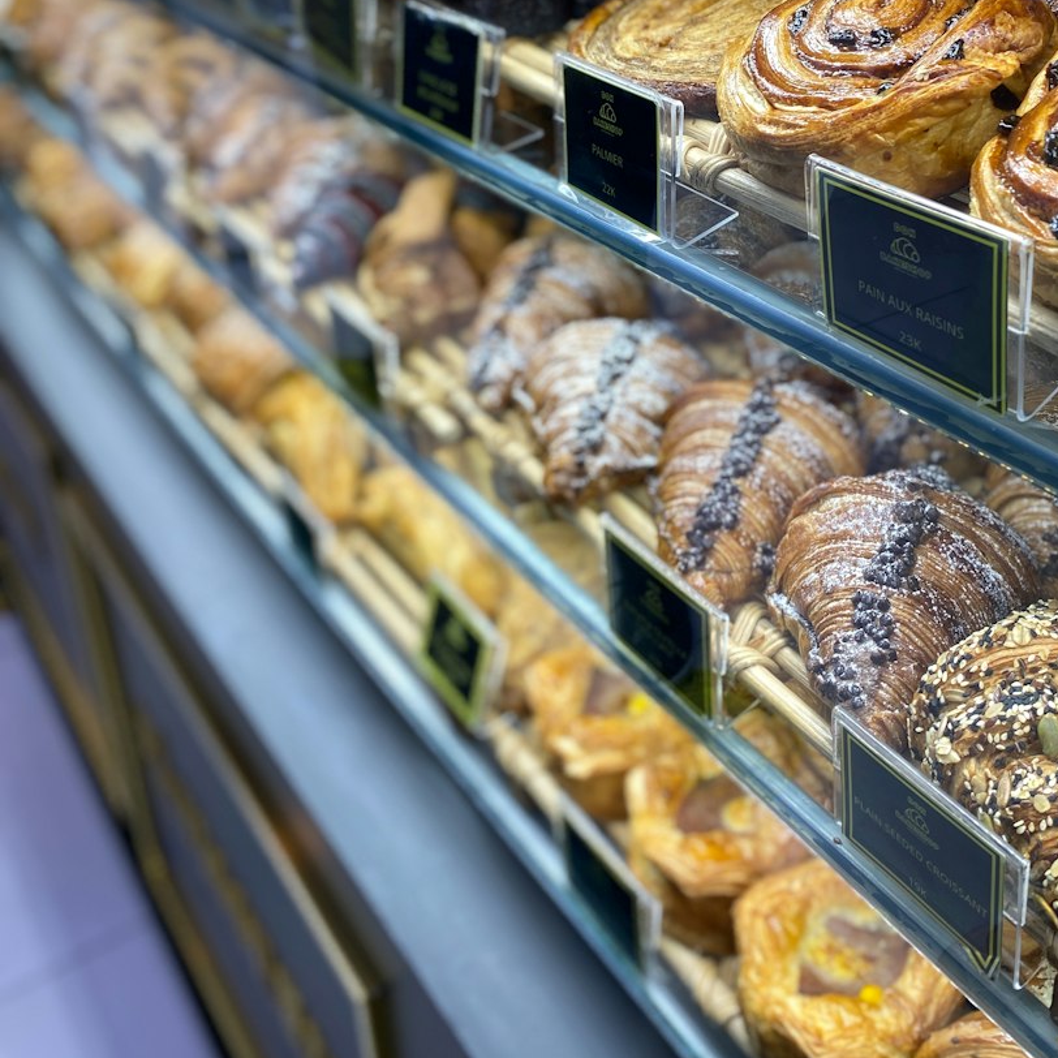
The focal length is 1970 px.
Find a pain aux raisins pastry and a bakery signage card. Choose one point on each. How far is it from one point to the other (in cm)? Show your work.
Pain aux raisins pastry: at (886, 64), depth ≈ 62.8 cm
Bakery signage card: at (923, 843), depth ≈ 61.6 cm
Difference across the image ≈ 24.4 cm
Depth difference = 62.8 - 61.6 = 1.2 cm
Total distance = sqrt(difference across the image^2 + depth difference^2) = sqrt(24.4^2 + 1.2^2) = 24.4 cm
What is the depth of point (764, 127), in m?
0.64
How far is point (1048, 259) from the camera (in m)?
0.56
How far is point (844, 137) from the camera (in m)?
0.62
